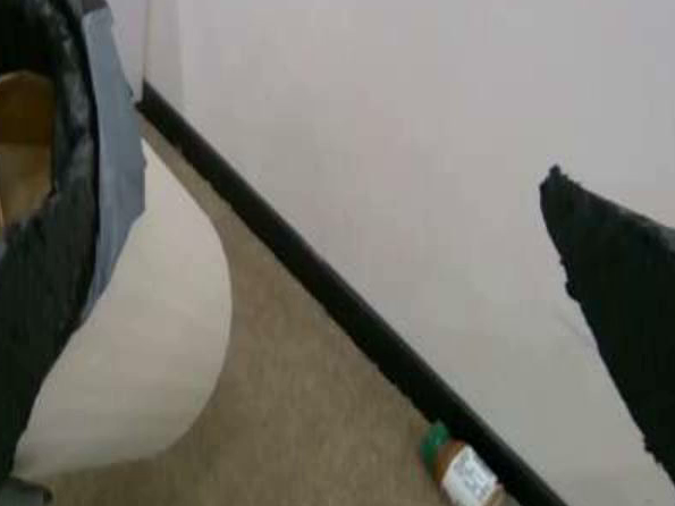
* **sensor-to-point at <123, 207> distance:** 30.1 centimeters
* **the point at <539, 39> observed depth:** 54.3 centimeters
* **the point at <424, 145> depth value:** 65.7 centimeters
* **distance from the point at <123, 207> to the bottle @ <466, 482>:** 48.2 centimeters
